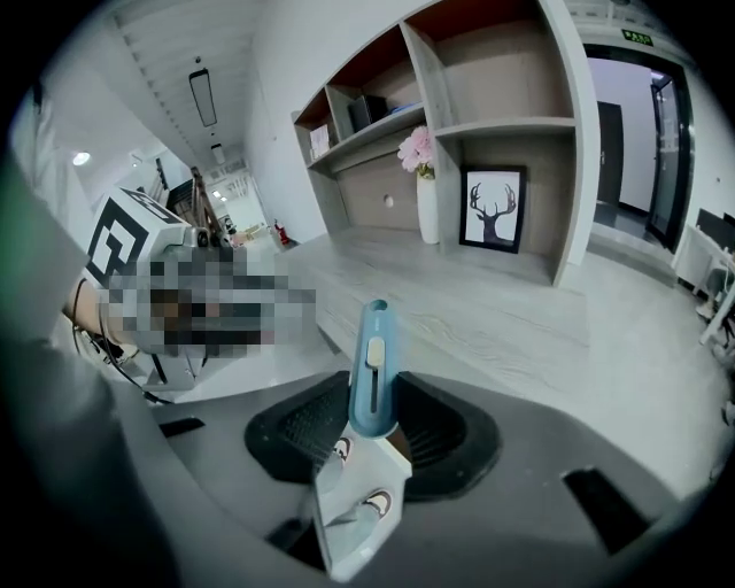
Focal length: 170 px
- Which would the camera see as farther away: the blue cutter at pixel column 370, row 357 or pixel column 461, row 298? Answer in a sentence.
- Depth comparison of the blue cutter at pixel column 370, row 357 and pixel column 461, row 298: the farther is pixel column 461, row 298.
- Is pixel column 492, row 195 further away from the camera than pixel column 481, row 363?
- Yes
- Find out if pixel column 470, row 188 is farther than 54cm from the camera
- No
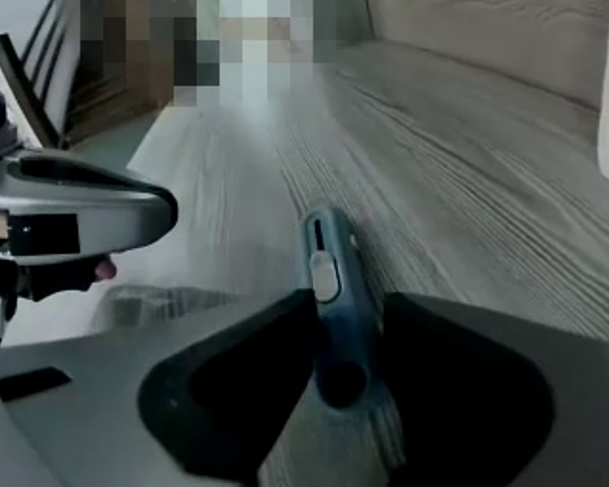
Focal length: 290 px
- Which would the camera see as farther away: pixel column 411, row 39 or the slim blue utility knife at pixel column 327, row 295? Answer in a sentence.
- Depth comparison of pixel column 411, row 39 and the slim blue utility knife at pixel column 327, row 295: the farther is pixel column 411, row 39.
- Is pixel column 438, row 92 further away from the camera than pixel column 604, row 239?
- Yes
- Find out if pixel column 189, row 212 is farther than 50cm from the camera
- No
